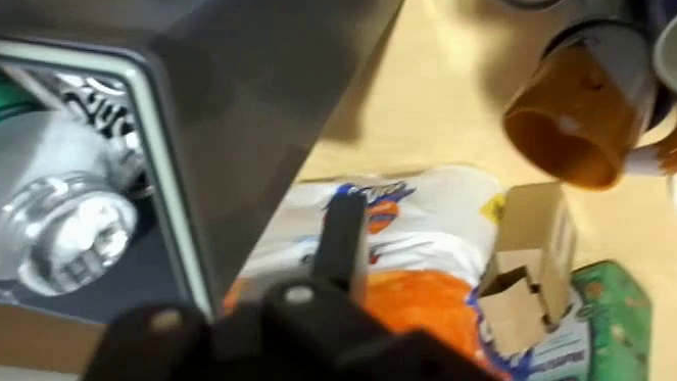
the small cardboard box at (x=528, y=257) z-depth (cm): 60.0
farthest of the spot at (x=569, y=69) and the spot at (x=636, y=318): spot at (x=636, y=318)
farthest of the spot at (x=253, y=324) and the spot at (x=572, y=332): spot at (x=572, y=332)
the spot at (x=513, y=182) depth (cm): 67.6
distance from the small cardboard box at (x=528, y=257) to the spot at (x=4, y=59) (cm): 43.4
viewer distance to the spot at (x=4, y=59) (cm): 27.7
